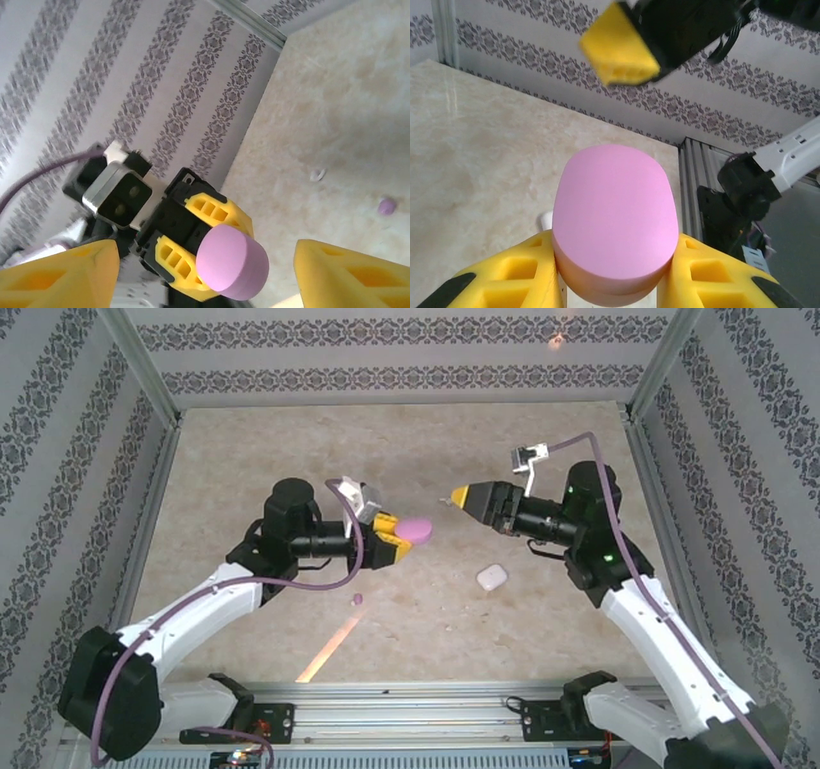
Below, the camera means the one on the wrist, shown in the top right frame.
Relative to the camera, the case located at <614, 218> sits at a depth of 7.5 cm.
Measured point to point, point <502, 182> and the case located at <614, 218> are 39.2 cm apart.
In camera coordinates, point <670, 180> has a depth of 55.6 cm.
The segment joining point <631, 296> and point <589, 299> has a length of 1.3 cm.
